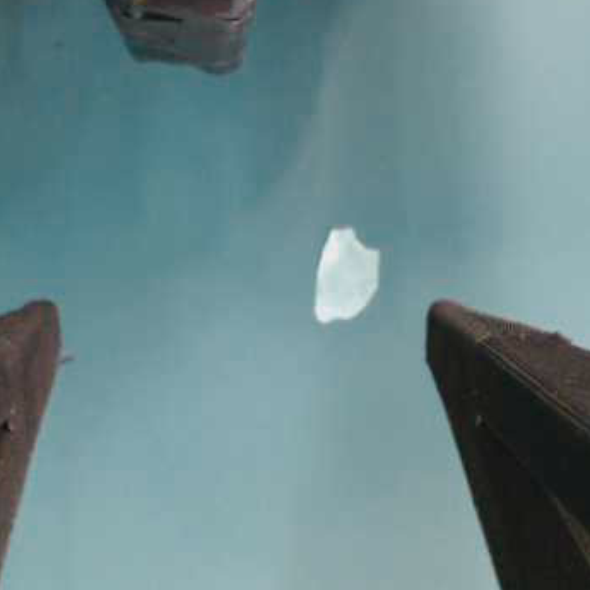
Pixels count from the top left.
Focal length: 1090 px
The object referred to as the pale scrap is roughly two centimetres long.
Looking through the camera, the pale scrap is about twenty-one centimetres away.
